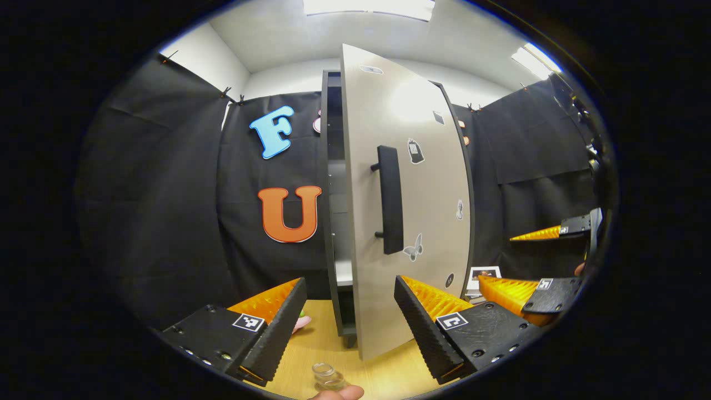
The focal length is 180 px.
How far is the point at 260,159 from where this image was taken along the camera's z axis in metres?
0.753

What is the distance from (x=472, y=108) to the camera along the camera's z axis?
1068mm

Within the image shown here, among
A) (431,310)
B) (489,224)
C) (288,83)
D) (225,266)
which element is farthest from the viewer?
(288,83)

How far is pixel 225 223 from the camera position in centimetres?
67.9

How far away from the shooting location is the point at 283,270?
0.705 meters

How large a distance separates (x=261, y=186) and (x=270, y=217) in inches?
6.69

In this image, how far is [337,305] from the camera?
0.316 meters

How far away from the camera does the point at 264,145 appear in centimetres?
76.6

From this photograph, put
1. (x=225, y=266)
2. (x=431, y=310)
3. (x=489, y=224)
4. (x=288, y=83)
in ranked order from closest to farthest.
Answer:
(x=431, y=310) < (x=225, y=266) < (x=489, y=224) < (x=288, y=83)

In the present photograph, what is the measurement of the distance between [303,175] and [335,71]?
522 mm

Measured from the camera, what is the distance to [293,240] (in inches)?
28.18

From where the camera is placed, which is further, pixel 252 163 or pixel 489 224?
pixel 489 224

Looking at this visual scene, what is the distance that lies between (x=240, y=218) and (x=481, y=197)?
134.2 centimetres

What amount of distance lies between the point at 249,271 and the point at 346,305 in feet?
2.034

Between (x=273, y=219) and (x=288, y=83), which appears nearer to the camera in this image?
(x=273, y=219)

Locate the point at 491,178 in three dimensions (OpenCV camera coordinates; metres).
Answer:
(0.902, -0.181, 0.902)

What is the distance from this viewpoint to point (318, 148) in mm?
794

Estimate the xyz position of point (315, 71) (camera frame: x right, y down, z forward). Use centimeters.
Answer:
(-32.6, -125.1, 107.8)

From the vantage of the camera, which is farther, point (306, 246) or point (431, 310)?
point (306, 246)

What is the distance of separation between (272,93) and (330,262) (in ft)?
4.600

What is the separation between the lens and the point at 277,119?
79.5 cm

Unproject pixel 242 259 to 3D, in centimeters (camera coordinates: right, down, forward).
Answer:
(-53.6, 30.7, 69.3)

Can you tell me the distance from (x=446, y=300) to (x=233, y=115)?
1193 mm
